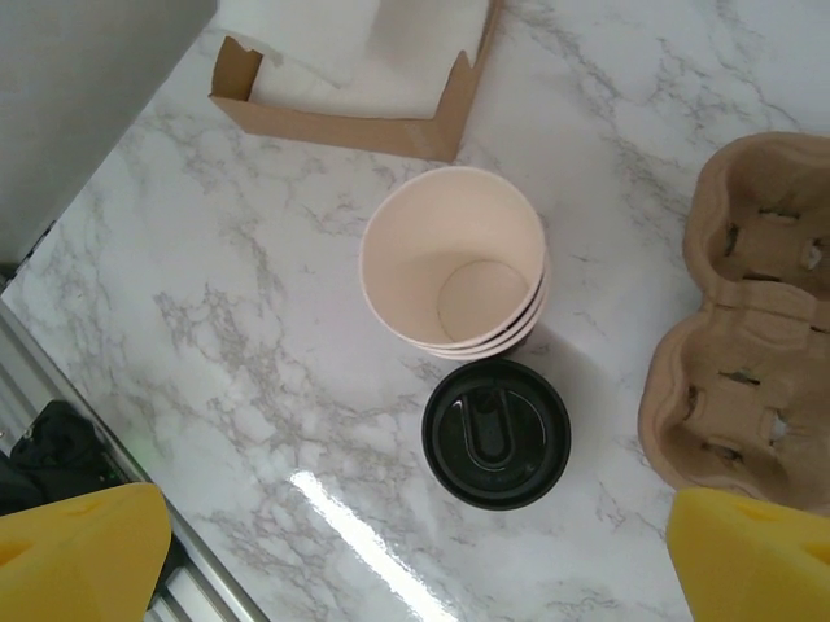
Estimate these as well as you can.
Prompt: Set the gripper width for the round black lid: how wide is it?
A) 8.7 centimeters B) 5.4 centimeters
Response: A)

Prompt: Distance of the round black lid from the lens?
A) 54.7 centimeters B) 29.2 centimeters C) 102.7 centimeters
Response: B)

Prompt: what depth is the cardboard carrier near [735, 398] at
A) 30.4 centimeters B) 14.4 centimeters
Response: A)

